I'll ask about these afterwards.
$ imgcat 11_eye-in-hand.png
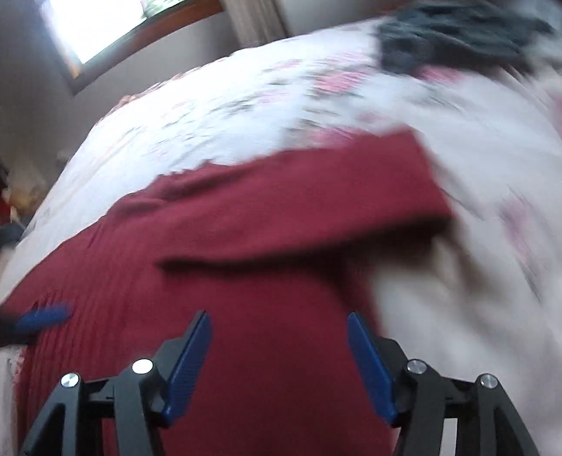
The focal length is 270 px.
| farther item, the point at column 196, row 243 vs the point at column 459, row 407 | The point at column 196, row 243. |
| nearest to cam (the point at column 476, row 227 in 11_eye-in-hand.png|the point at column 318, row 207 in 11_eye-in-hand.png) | The point at column 476, row 227 in 11_eye-in-hand.png. |
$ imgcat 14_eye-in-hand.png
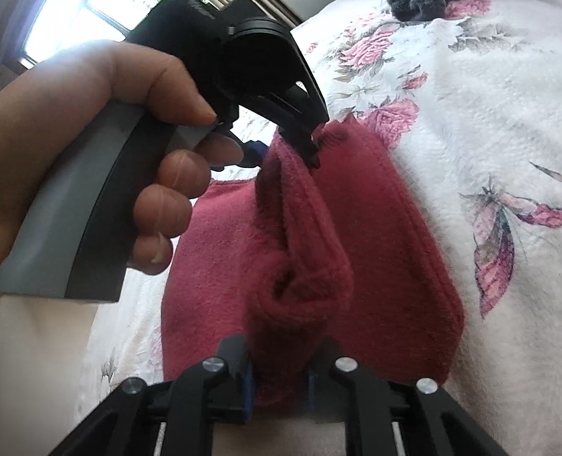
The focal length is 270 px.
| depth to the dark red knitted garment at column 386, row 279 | 6 inches. |
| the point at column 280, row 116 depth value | 6 inches. |
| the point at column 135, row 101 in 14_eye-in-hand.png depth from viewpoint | 3 inches. |
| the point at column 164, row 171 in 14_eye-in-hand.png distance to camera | 3 inches. |
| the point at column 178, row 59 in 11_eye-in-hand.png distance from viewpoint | 60 inches. |
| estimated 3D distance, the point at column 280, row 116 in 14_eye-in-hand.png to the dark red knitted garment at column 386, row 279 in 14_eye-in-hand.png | 5 inches. |
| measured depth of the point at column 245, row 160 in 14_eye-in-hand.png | 8 inches. |
